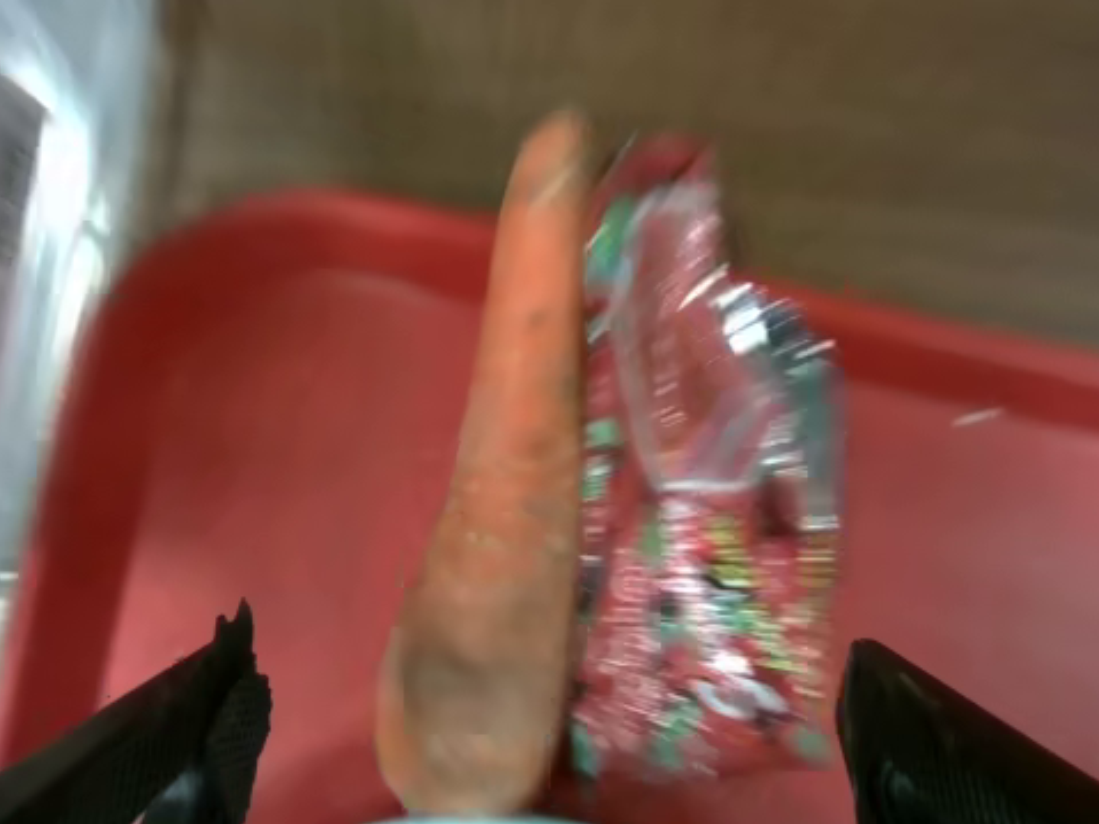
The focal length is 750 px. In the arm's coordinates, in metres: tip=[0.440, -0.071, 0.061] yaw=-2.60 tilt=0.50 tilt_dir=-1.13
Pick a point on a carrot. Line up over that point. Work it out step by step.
Carrot: pixel (476, 662)
Going straight down, the gripper lands at: (534, 610)
Error right in the picture ~ -0.011 m
Error up in the picture ~ -0.009 m
Picture right, in the arm's axes = (cos(yaw), sin(yaw)) = (cos(-2.60), sin(-2.60)) = (-0.857, -0.516)
Picture up, in the arm's axes = (-sin(yaw), cos(yaw)) = (0.516, -0.857)
Move = error right * picture right + error up * picture up = -0.011 * (-0.857, -0.516) + (-0.009) * (0.516, -0.857) = (0.005, 0.013) m
New position = tip + move = (0.440, -0.071) + (0.005, 0.013) = (0.445, -0.058) m
Distance to move = sqrt(0.005**2 + 0.013**2) = 0.014 m
Lined up already (within 0.02 m)? 0.014 < 0.02, so yes
